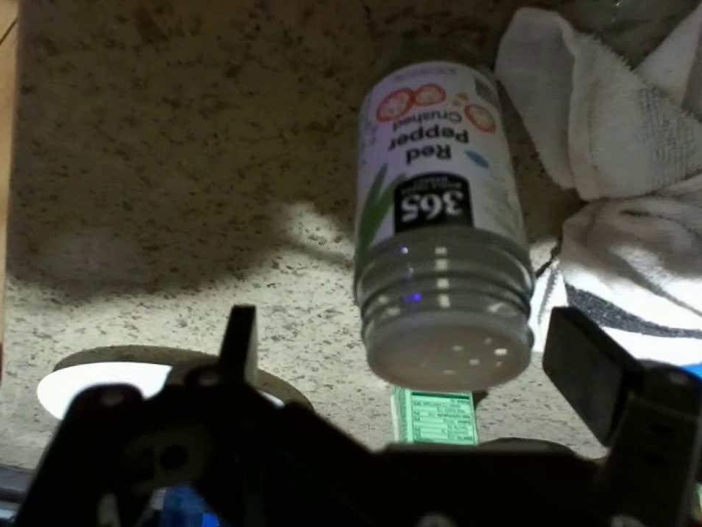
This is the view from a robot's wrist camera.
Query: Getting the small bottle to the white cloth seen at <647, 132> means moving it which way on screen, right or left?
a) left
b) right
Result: b
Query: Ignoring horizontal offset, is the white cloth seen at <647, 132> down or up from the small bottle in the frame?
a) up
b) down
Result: a
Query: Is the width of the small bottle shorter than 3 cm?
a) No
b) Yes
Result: a
